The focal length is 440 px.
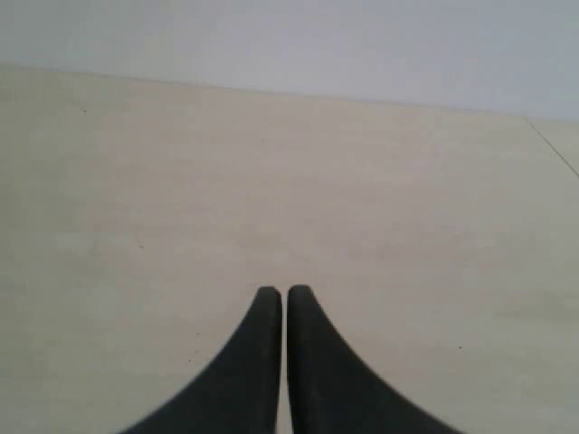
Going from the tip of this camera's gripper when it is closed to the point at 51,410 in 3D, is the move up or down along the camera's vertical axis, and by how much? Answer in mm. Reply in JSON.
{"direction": "down", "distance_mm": 89}

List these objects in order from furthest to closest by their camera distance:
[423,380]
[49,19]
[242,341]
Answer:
[49,19] → [423,380] → [242,341]

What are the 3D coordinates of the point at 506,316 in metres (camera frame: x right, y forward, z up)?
(0.168, 0.346, -0.091)

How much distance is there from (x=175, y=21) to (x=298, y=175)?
28.6 cm

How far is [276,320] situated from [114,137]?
1.536 ft

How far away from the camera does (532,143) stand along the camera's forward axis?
59.8cm

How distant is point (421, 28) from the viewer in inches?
23.20

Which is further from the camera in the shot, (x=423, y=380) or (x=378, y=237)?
(x=378, y=237)

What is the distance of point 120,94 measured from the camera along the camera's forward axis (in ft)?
1.980

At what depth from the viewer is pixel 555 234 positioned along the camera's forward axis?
43.7cm

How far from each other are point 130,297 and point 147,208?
0.107 meters

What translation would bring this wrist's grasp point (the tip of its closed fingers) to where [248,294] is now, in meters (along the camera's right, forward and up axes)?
(-0.030, 0.220, -0.041)

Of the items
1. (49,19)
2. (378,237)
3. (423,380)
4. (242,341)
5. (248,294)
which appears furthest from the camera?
(49,19)

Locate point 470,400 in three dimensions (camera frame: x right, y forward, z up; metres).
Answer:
(0.116, 0.286, -0.128)

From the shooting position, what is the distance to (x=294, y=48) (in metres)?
0.612

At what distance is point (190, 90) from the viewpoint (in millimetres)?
635

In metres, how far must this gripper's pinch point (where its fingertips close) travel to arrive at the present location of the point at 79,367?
0.218

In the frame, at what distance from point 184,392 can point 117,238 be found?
1.093ft

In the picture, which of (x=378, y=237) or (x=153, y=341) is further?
(x=378, y=237)

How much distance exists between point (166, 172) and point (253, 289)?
0.184 m

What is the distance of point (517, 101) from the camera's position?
0.653 meters

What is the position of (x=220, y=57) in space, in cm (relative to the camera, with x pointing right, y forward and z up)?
(-9.5, 62.3, 19.7)

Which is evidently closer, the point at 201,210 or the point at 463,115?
the point at 201,210

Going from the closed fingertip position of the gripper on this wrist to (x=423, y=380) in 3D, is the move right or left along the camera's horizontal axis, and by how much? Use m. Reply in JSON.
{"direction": "right", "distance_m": 0.089}

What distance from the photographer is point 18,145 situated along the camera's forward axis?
1.574 ft

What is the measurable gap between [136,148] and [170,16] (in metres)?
0.207

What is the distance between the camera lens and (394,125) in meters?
0.605
